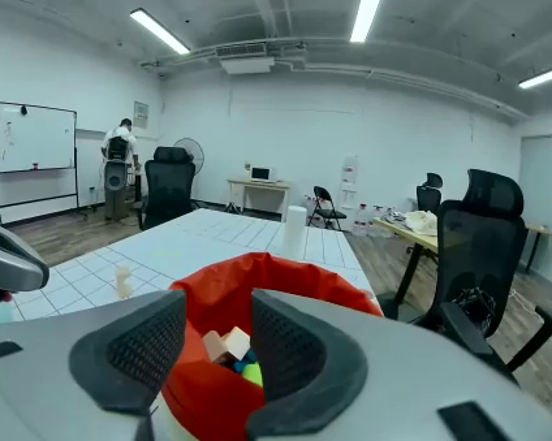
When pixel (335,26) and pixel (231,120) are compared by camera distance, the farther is pixel (231,120).
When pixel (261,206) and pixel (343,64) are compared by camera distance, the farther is pixel (261,206).
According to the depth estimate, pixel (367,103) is 3.33 m from the camera.
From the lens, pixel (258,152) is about 3.80 m away.
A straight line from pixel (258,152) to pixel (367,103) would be 2.32 m long.
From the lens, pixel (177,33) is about 2.30 m away.
